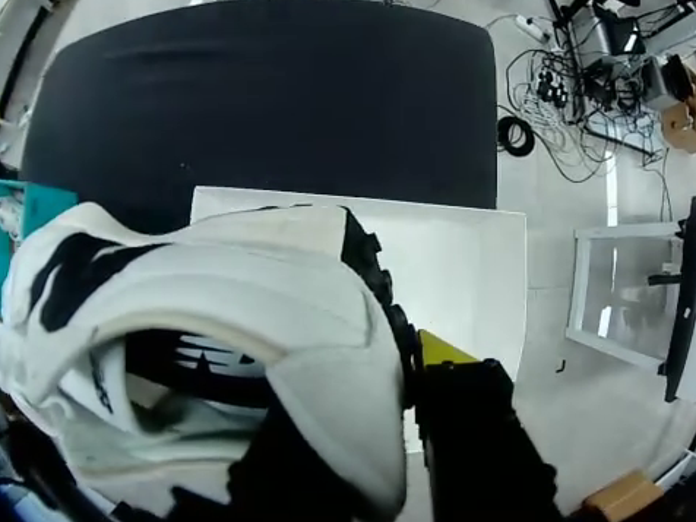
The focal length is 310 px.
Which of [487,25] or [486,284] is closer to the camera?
[486,284]

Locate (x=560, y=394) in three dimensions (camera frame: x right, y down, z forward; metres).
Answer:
(1.102, 0.781, 1.268)

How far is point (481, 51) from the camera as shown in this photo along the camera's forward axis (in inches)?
16.66

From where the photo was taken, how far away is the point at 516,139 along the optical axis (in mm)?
1169

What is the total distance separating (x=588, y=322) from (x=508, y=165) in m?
0.902

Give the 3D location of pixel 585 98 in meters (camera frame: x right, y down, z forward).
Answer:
(1.188, -0.797, 1.045)

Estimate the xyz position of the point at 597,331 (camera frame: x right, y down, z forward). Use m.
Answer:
(1.242, 0.419, 1.168)

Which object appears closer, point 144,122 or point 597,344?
point 144,122

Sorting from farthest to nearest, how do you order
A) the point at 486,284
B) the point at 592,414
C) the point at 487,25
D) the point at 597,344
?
the point at 592,414
the point at 487,25
the point at 597,344
the point at 486,284

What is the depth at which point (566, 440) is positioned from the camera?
129.8 cm

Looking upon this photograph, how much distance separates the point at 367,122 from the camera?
43.5 centimetres

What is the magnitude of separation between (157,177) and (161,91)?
0.543 ft

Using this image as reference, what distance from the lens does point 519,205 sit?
119.9 centimetres

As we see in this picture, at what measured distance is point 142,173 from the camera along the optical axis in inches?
17.40

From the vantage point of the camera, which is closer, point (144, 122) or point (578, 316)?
point (144, 122)

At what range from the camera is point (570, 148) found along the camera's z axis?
1.165 metres

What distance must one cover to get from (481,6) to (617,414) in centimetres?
273.7

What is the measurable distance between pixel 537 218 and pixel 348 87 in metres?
1.163

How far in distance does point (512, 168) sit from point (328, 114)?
3.563 feet

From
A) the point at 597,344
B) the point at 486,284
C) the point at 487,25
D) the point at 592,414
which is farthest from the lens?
the point at 592,414

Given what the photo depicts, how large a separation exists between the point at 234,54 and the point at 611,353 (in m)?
1.570

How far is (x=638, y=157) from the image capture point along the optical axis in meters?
1.151

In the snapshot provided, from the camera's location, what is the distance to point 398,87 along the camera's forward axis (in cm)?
43.0
